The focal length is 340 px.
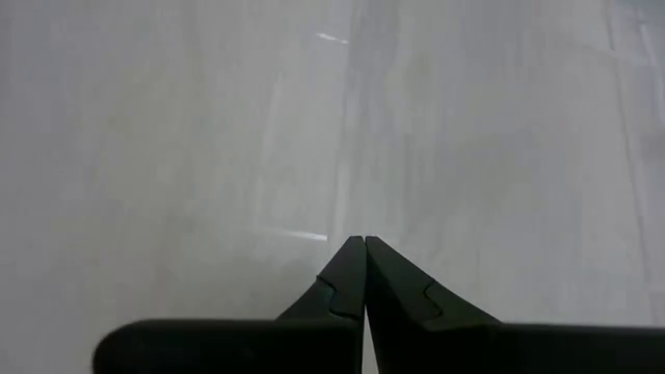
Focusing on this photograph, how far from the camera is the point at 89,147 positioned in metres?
0.140

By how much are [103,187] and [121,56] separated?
0.204 ft

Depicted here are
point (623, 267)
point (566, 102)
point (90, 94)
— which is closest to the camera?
point (90, 94)

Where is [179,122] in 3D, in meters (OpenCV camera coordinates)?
(-0.070, -0.030, 0.152)

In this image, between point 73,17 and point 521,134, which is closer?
point 73,17

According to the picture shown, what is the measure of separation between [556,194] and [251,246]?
0.176m

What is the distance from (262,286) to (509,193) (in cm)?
14.2

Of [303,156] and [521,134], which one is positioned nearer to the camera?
[303,156]

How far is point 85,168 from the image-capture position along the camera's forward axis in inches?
5.40

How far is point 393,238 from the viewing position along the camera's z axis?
0.164m

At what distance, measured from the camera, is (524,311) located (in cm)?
17.1

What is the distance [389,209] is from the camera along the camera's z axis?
0.549ft

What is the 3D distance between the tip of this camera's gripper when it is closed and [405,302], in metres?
0.045

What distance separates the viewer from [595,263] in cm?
19.1

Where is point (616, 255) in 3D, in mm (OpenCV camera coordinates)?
(167, 39, 196)

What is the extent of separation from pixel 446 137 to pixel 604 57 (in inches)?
6.28

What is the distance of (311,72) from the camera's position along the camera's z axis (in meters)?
0.176

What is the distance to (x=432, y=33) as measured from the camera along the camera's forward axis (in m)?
0.206

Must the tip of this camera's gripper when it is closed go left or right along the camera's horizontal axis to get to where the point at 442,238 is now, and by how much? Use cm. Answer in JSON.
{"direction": "right", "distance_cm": 4.4}

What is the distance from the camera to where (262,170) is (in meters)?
0.156

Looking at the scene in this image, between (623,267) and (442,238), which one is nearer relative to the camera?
(442,238)

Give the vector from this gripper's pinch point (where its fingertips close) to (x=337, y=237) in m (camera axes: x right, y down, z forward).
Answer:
(-0.009, 0.004, 0.047)

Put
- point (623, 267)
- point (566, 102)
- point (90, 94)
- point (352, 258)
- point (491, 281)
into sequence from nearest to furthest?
point (352, 258), point (90, 94), point (491, 281), point (623, 267), point (566, 102)

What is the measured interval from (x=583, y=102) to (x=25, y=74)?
0.310 metres

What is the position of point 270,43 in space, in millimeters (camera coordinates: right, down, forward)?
(-33, -76, 175)

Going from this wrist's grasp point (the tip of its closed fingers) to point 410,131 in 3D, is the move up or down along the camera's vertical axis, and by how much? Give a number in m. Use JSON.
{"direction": "up", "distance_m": 0.050}

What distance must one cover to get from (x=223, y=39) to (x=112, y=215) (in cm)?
9.8
